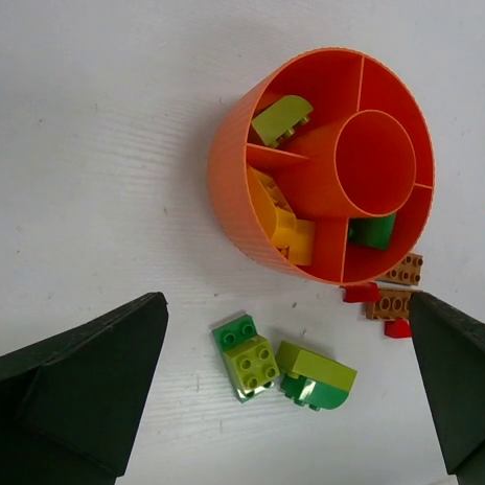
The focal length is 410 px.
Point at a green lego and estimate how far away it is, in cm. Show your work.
Pixel: (310, 392)
Opposite edges: (281, 383), (341, 404)
Span in pixels = sqrt((341 - 281)^2 + (404 - 383)^2) = 64 px
Physical span: about 5.4 cm
Depth = focal length * physical span / span in pixels = 410 * 5.4 / 64 = 34.6 cm
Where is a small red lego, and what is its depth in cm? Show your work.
Pixel: (359, 293)
Opposite edges: (345, 292), (379, 292)
Span in pixels = 379 - 345 = 34 px
Physical span: about 3.2 cm
Depth = focal length * physical span / span in pixels = 410 * 3.2 / 34 = 38.6 cm
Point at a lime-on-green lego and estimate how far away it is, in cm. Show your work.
Pixel: (296, 361)
Opposite edges: (310, 379), (320, 355)
Span in pixels = sqrt((320 - 310)^2 + (379 - 355)^2) = 26 px
Physical span: about 2.1 cm
Depth = focal length * physical span / span in pixels = 410 * 2.1 / 26 = 33.1 cm
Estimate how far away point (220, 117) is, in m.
0.311
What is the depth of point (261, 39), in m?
0.324
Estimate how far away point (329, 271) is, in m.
0.269
